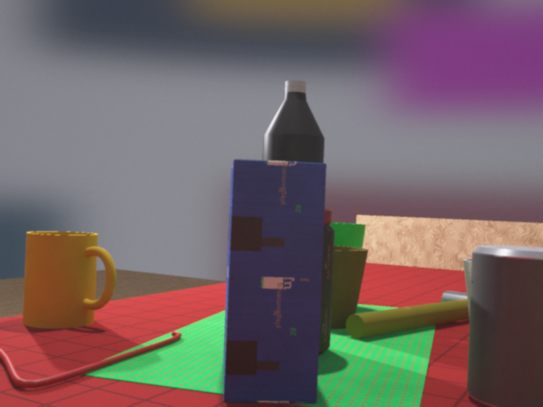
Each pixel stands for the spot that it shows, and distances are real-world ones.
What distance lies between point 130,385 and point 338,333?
0.900 ft

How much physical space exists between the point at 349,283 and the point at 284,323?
274 mm

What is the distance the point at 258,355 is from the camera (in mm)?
408

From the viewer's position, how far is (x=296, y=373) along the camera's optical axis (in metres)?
0.410

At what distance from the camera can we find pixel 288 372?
16.11 inches

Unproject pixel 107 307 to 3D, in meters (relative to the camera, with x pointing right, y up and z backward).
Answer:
(-0.203, -0.129, -0.757)

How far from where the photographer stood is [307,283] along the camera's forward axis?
0.411 meters

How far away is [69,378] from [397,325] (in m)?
0.351

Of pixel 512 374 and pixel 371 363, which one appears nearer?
pixel 512 374

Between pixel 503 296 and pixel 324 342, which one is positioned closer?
pixel 503 296

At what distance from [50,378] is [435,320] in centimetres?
44.1

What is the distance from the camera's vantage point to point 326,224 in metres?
0.550

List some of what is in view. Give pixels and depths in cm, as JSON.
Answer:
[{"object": "hammer", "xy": [409, 317], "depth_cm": 66.9}, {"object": "box", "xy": [273, 281], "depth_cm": 40.9}, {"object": "mug", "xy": [64, 279], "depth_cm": 62.4}]

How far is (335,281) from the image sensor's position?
0.665 meters

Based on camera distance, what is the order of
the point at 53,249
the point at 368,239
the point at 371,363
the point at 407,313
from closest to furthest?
the point at 371,363 < the point at 53,249 < the point at 407,313 < the point at 368,239

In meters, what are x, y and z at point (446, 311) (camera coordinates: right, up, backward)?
(0.206, -0.127, -0.720)

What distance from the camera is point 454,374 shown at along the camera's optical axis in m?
0.505

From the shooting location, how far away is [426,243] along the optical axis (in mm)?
1520
